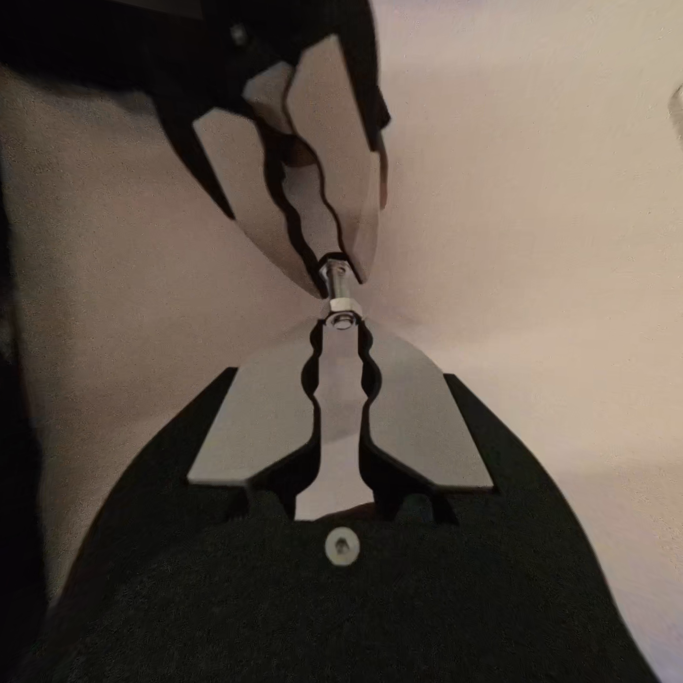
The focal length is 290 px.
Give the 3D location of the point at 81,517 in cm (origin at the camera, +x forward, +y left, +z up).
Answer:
(16.6, 14.6, -9.8)

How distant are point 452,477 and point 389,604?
1.10 inches

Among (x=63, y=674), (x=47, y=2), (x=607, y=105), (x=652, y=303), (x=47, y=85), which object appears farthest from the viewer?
(x=607, y=105)

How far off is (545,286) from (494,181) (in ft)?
0.317

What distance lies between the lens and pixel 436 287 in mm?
220

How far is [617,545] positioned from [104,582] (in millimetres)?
294

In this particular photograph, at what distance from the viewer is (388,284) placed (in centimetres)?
21.5

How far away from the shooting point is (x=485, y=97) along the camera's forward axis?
25.8 cm

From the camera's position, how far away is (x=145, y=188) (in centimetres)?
19.9

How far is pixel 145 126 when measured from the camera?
0.678ft

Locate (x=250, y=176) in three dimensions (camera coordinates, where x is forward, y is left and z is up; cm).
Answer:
(13.1, 4.1, 7.4)

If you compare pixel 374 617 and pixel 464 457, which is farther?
pixel 464 457

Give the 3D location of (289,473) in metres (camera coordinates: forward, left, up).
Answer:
(0.070, 0.012, -0.031)

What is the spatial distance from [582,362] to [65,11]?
1.361ft

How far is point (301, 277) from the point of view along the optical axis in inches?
5.82

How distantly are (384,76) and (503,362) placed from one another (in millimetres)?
254

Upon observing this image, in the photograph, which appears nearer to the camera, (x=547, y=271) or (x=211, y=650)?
(x=211, y=650)

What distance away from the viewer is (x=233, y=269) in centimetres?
20.0

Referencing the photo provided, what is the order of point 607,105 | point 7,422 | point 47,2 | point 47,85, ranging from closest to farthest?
1. point 7,422
2. point 47,2
3. point 47,85
4. point 607,105

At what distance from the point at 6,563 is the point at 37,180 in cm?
21.8

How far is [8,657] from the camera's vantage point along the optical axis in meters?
0.133

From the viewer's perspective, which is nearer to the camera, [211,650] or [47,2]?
[211,650]

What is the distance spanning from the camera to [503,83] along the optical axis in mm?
264
